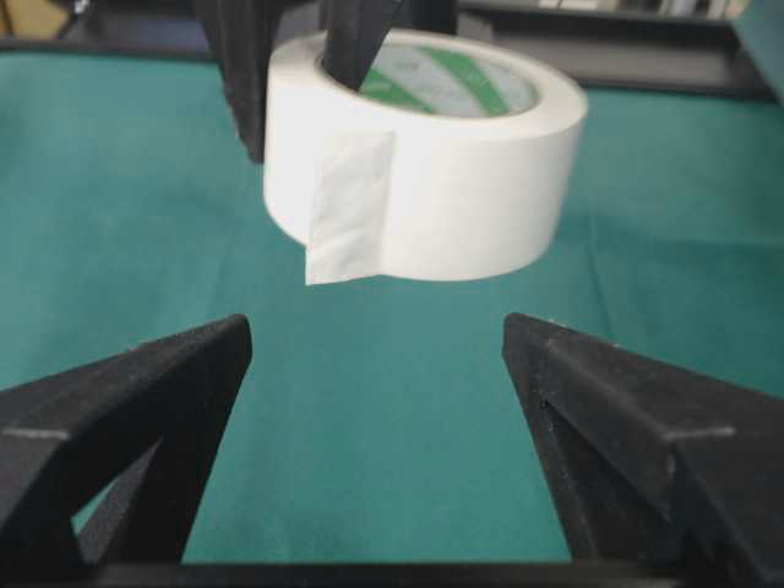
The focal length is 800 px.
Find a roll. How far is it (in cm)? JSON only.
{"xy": [429, 174], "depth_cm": 21.8}
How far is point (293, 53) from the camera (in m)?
0.239
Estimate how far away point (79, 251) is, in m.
0.499
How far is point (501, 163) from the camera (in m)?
0.220
